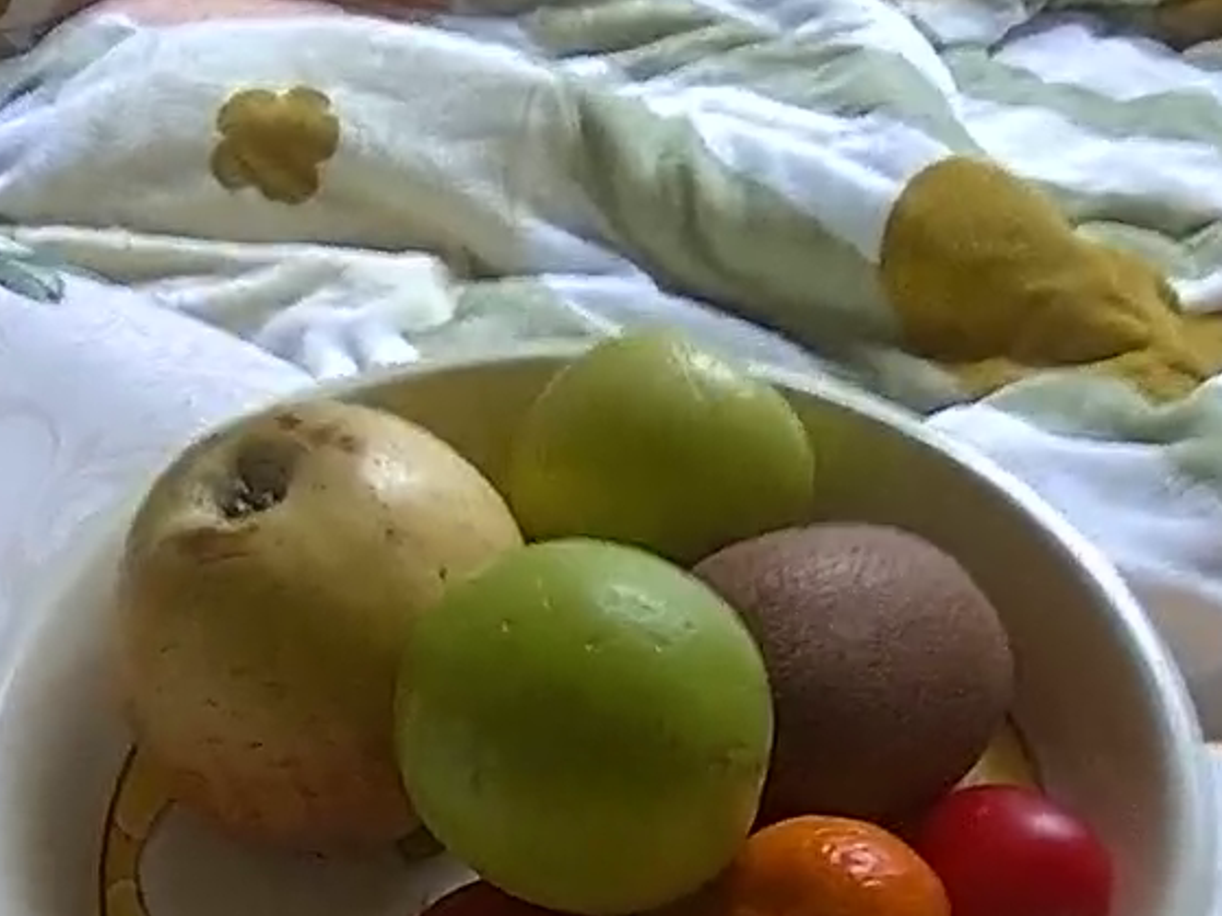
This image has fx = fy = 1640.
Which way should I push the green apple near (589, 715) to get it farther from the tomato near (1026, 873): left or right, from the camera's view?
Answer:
left
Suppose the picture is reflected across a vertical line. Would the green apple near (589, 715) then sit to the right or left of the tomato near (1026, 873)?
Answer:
right
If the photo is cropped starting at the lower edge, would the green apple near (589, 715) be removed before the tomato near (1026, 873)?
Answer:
no
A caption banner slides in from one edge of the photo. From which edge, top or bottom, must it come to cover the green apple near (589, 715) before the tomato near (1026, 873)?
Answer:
top
